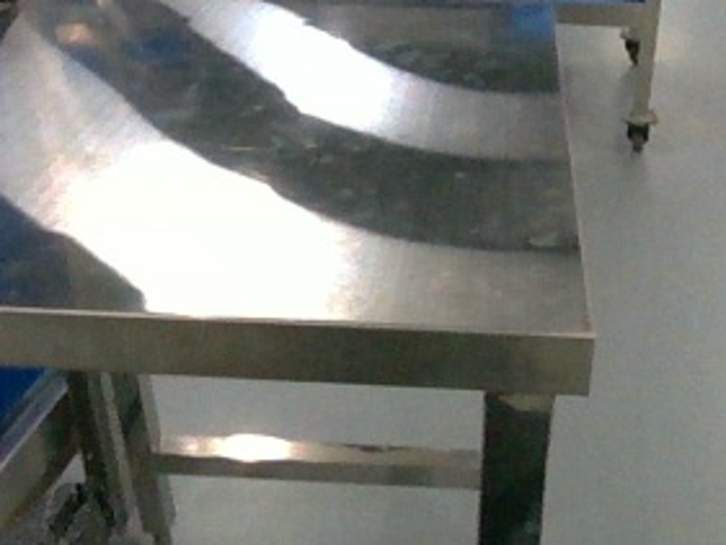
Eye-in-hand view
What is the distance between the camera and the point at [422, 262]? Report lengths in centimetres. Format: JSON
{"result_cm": 59.0}
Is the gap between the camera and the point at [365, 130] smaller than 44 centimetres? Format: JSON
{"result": false}
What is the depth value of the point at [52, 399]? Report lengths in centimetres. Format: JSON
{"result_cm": 134.9}
